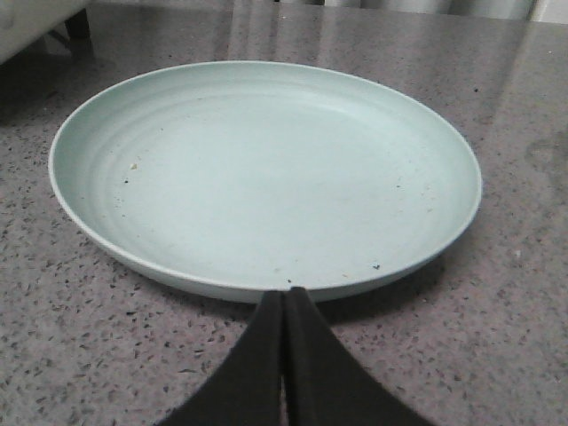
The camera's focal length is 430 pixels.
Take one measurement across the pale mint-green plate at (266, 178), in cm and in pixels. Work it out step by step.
True size ≈ 18.4 cm
Edge pixels: (51, 181), (481, 181)
Size in pixels = 481 - 51 = 430 px
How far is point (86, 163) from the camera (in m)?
0.22
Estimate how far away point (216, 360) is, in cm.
15.0
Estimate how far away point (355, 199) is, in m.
0.22
